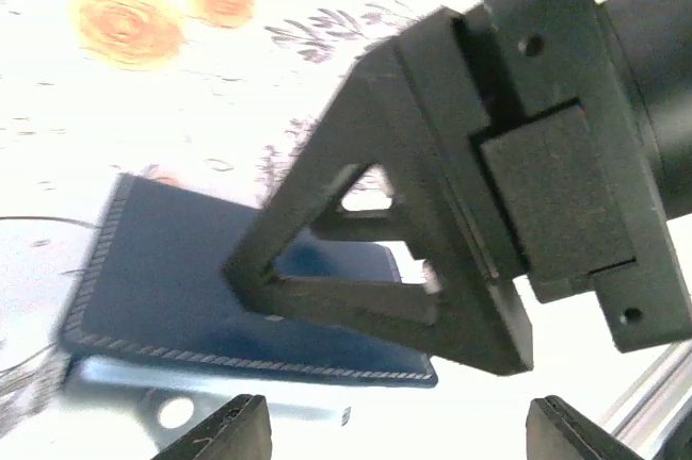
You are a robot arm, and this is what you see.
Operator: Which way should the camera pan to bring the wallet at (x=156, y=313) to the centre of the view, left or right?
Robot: left
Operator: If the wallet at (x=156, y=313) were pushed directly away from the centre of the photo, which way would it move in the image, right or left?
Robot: left
